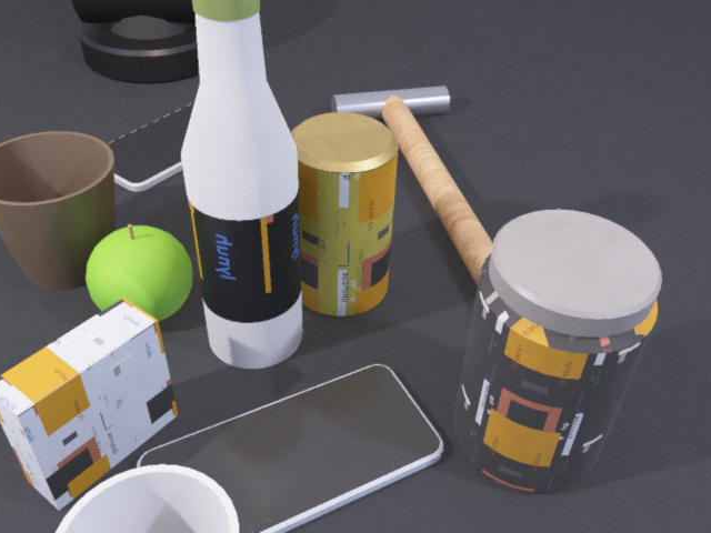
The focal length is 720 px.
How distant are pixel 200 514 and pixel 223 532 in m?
0.016

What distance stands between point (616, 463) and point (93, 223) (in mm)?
353

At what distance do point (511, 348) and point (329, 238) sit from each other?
0.151 meters

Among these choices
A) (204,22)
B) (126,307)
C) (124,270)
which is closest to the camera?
(204,22)

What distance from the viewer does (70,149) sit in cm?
50.6

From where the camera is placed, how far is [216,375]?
44.5cm

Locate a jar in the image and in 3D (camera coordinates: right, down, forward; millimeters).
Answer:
(553,347), at (87, 35, 312)

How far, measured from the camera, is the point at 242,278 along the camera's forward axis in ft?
1.314

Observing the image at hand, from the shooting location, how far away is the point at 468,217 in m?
0.533

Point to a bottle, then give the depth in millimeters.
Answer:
(242, 193), 364 millimeters

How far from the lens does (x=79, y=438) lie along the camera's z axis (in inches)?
14.25

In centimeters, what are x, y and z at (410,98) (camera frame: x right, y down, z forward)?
(5.2, -15.9, 67.8)

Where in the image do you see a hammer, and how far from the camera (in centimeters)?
[426,161], 59.2 centimeters

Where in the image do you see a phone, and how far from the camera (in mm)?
(310, 450), 395 mm

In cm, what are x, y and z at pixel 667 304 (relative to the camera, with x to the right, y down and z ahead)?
(22.2, 2.7, 50.3)

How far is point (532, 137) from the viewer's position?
0.676 metres

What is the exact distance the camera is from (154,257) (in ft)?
1.455

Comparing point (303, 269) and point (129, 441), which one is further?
point (303, 269)

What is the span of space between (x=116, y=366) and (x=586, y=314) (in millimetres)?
226

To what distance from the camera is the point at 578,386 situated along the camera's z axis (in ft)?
1.065

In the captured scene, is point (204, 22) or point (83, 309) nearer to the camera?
point (204, 22)
